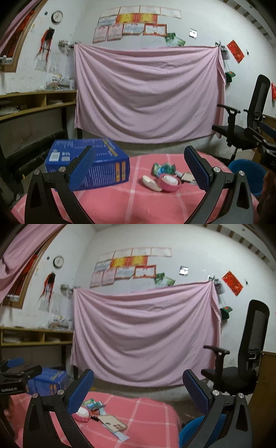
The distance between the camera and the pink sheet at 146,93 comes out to 101 centimeters.
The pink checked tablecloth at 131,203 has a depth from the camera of 15 centimeters.
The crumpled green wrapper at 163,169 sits 28 centimeters from the camera.
